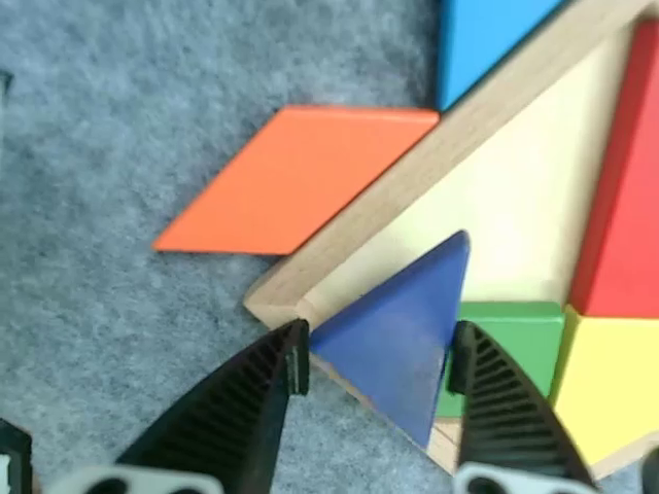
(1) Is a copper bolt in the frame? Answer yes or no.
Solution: no
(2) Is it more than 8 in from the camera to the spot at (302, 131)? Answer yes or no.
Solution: no
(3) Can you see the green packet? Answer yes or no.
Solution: no
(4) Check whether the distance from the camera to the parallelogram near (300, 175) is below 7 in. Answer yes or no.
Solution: yes
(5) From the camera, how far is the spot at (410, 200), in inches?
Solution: ~4.2 in
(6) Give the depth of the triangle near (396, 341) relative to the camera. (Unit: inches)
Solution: ~4.4 in
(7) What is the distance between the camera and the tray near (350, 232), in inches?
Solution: ~4.4 in
